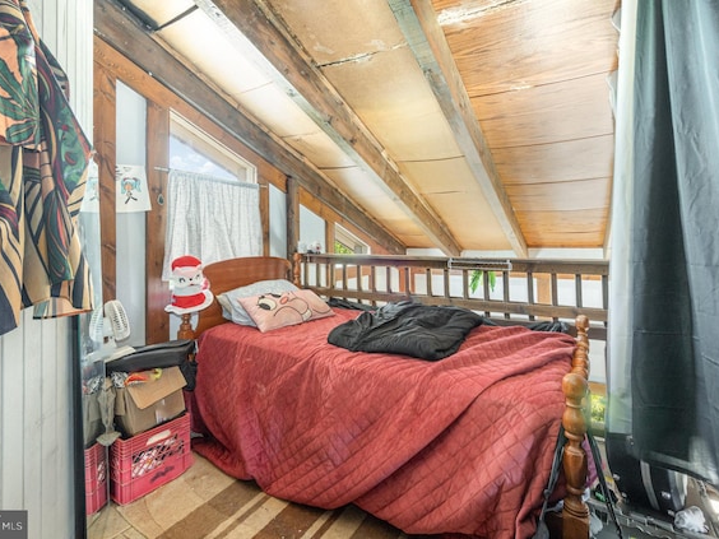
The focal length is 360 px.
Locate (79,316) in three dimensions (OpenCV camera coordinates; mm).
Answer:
(-951, 160, 1197)

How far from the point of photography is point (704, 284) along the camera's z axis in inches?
28.9

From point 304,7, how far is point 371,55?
1.43 feet

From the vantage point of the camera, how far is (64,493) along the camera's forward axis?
3.87 feet

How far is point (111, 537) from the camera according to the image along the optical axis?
143cm

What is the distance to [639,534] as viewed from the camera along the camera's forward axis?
0.96 meters

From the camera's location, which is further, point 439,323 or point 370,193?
point 370,193

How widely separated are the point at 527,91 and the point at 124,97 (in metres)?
2.50

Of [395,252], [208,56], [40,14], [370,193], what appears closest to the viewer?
[40,14]

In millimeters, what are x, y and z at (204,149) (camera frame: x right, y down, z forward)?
(-1260, -972, 2893)

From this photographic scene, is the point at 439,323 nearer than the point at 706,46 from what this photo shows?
No

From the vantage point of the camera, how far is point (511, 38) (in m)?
1.85

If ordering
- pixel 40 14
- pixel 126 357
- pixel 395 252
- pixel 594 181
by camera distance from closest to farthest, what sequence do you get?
pixel 40 14 < pixel 126 357 < pixel 594 181 < pixel 395 252

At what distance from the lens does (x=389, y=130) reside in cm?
276

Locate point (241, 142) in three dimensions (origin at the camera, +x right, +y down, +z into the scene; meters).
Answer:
(-0.99, -1.06, 2.99)

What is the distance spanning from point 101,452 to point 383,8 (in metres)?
2.48

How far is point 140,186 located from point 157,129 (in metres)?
0.44

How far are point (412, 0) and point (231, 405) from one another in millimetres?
2167

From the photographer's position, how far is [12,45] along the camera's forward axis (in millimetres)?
767

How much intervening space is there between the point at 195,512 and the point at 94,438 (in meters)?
0.54

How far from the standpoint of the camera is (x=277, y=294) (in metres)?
2.47

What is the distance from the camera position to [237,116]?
2.91 metres

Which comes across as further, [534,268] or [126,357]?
[534,268]
